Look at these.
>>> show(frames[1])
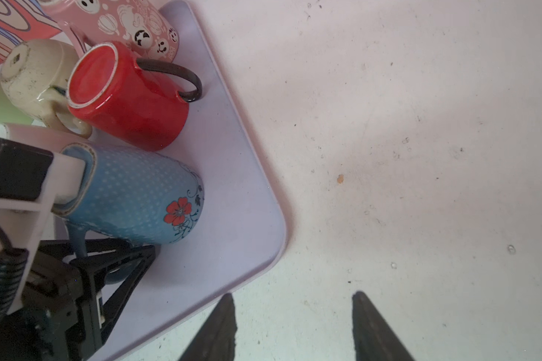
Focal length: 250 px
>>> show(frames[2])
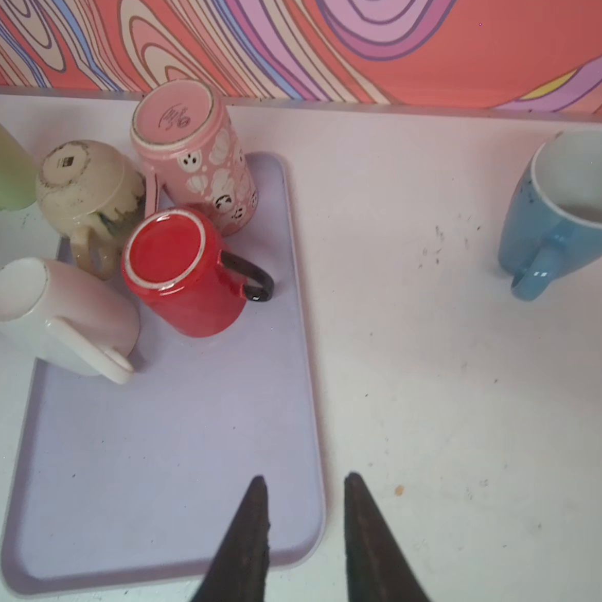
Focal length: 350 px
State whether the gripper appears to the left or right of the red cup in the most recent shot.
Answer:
right
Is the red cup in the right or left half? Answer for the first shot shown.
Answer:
left
